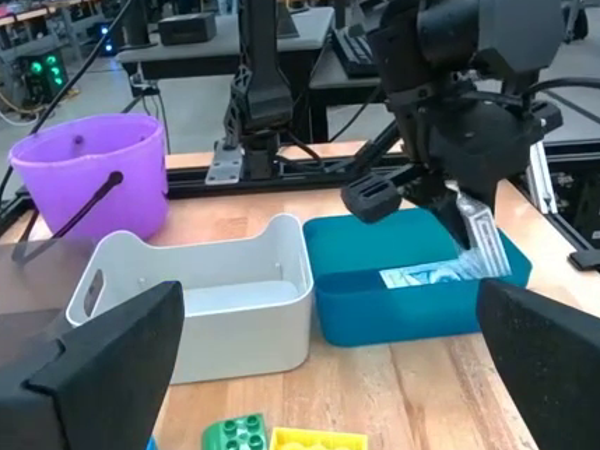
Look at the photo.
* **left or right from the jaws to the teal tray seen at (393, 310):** right
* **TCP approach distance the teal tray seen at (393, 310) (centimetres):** 23.7
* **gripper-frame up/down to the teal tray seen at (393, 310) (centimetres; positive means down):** 15.1
